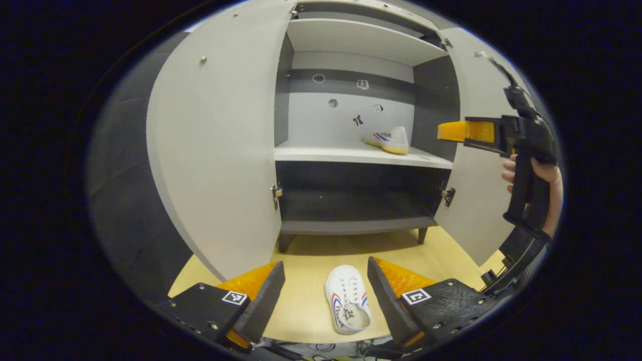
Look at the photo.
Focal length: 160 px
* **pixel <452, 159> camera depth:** 33.0 centimetres
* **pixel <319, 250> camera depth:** 45.1 centimetres
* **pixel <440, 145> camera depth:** 37.7 centimetres
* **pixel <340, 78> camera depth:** 43.6 centimetres
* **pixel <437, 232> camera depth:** 48.8 centimetres
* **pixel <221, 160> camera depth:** 13.9 centimetres
